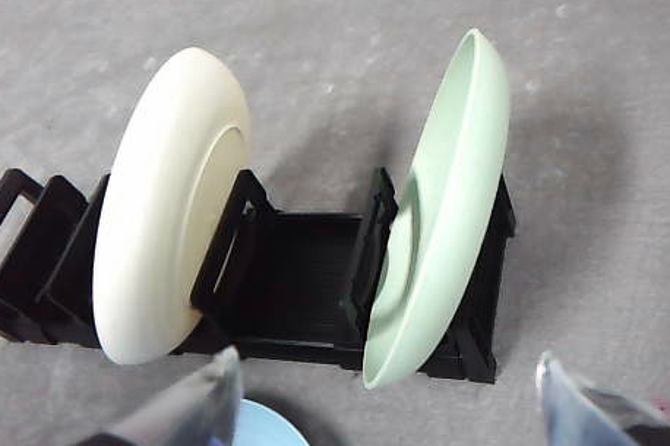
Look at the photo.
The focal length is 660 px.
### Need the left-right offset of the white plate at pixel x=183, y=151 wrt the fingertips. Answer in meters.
0.107 to the left

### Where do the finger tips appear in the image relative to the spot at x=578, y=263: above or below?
Below.

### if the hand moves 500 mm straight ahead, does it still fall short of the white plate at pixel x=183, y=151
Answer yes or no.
No.

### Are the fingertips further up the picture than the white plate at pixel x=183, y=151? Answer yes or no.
No.

